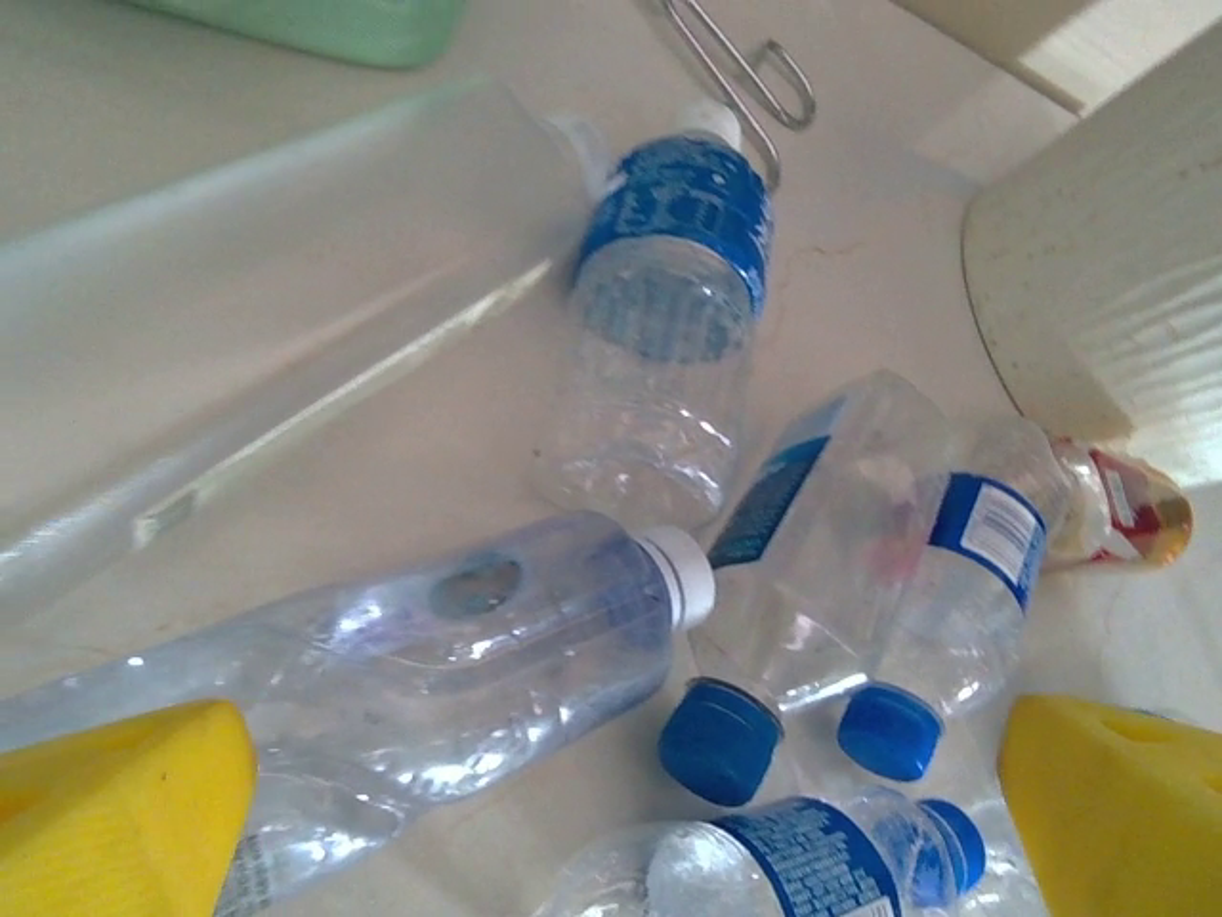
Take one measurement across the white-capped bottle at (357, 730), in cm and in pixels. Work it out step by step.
True span: about 5.1 cm
Edges: (308, 593), (394, 835)
Apparent span = sqrt((394 - 308)^2 + (835 - 593)^2) = 257 px
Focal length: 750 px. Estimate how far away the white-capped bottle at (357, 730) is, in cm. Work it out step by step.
Distance from the camera = focal length * true span / apparent span = 750 * 5.1 / 257 = 14.9 cm
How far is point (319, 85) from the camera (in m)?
0.24
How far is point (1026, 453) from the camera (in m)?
0.30
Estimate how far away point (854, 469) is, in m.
0.25
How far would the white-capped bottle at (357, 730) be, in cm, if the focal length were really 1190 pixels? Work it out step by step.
Distance from the camera = focal length * true span / apparent span = 1190 * 5.1 / 257 = 23.6 cm
